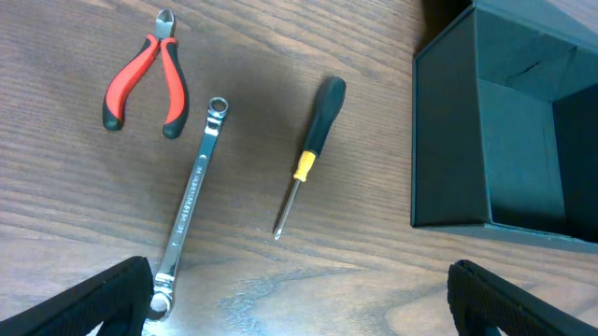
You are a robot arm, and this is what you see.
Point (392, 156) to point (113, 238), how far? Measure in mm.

Roughly 237 mm.

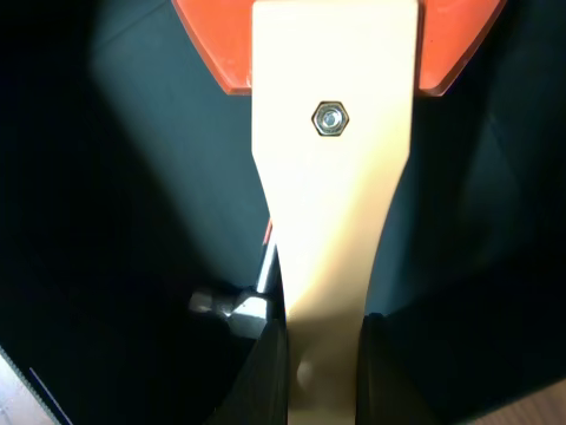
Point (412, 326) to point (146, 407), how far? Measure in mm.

Roughly 114 mm.

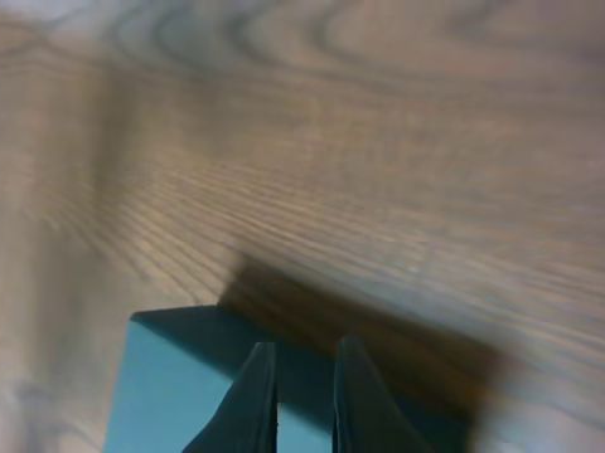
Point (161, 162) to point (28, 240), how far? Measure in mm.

Roughly 281 mm.

